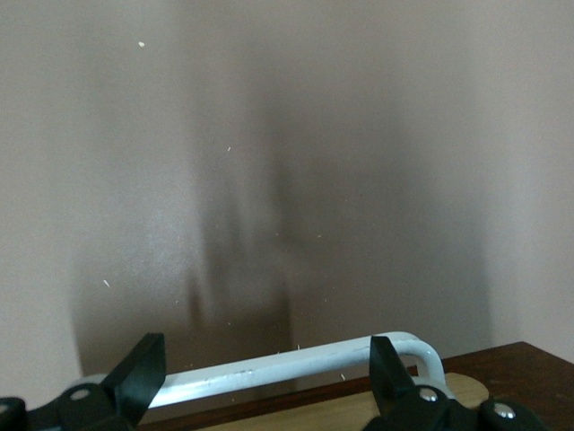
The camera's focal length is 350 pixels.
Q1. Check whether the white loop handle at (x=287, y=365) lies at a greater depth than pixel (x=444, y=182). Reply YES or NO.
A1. NO

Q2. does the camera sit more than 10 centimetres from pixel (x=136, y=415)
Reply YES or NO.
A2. YES

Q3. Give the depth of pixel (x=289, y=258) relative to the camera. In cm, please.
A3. 28.5 centimetres

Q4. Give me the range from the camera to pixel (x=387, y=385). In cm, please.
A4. 12.3 centimetres

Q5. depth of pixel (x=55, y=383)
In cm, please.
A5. 26.6 centimetres

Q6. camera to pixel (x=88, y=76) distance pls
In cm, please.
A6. 25.5 centimetres

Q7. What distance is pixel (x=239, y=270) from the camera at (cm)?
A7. 28.0 centimetres

